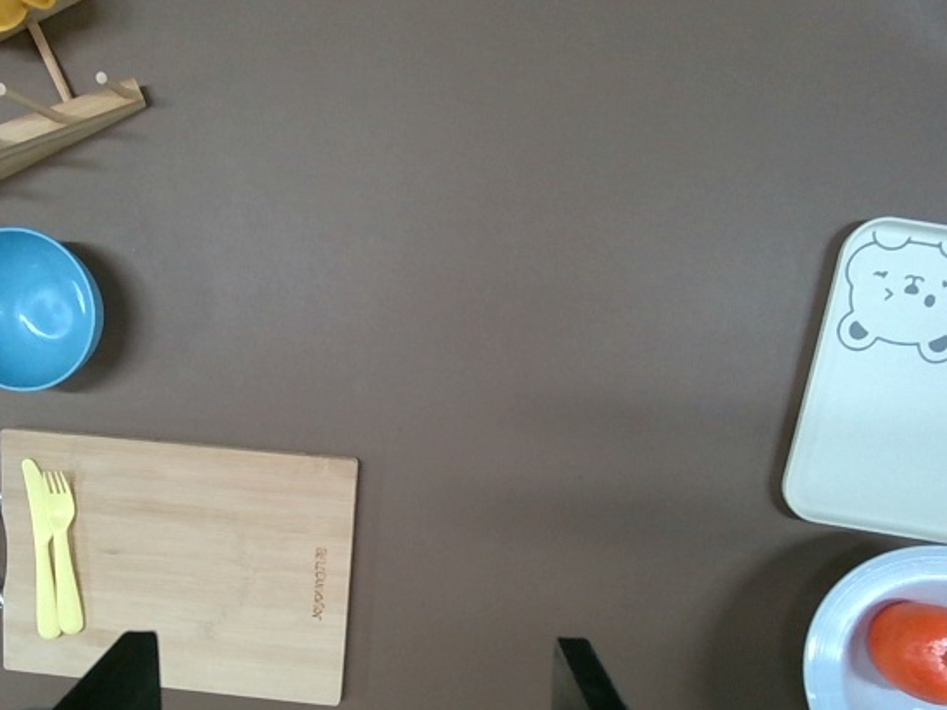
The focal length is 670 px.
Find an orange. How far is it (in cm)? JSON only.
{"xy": [906, 638], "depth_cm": 57.2}
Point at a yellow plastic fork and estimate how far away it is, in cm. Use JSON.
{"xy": [61, 501], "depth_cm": 61.2}
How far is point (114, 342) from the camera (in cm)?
60.6
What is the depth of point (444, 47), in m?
0.560
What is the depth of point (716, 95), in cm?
55.6
